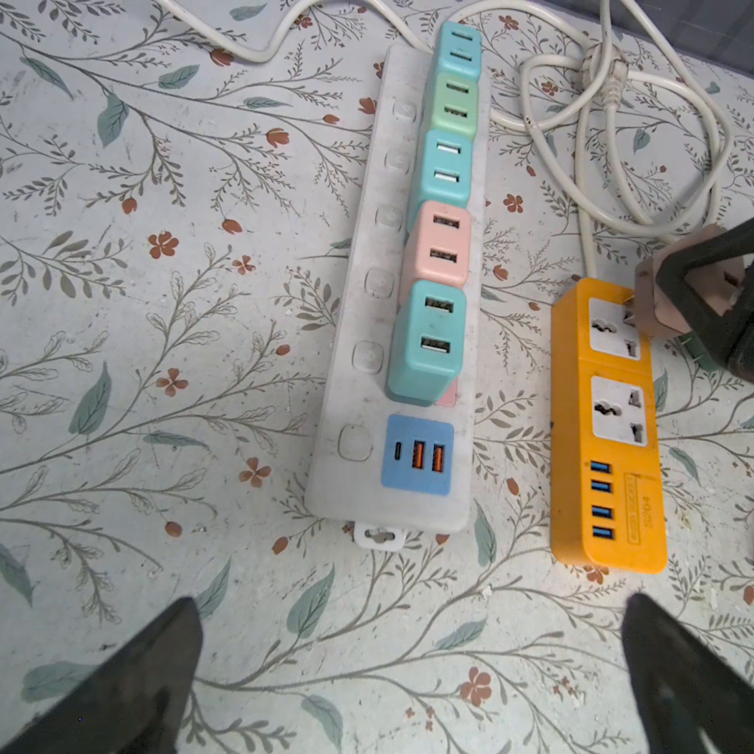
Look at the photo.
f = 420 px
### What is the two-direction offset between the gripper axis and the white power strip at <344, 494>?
2.9 cm left and 4.4 cm down

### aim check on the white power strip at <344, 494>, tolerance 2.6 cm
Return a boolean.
false

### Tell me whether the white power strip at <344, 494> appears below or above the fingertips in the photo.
above

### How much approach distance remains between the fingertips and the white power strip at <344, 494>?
8.7 cm

